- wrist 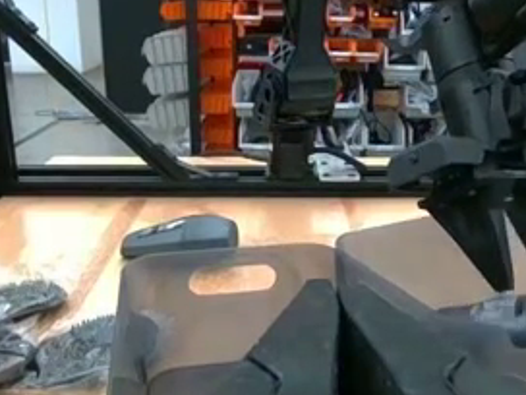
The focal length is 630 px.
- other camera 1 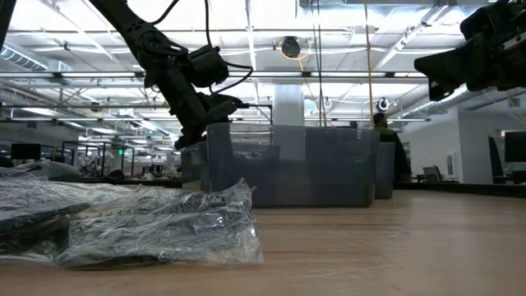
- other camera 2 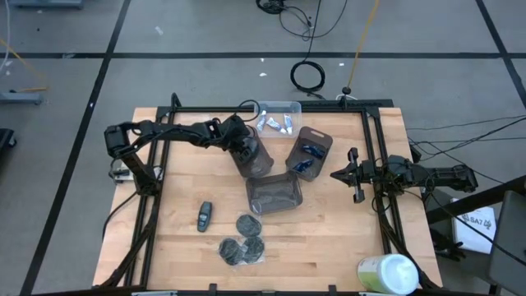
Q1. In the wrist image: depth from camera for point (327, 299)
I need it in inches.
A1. 3.7 inches from the camera.

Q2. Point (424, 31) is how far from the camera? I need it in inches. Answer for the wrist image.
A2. About 17.5 inches from the camera.

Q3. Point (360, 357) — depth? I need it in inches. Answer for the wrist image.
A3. I'd estimate 3.2 inches.

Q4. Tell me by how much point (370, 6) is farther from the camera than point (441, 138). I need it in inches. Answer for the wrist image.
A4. Depth difference is 75.2 inches.

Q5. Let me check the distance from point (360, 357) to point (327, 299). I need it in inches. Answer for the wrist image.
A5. Estimated: 0.6 inches.

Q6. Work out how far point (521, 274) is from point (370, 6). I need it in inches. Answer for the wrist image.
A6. About 76.9 inches.

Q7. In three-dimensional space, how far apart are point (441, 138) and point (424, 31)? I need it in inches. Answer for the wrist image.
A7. Approximately 4.2 inches.

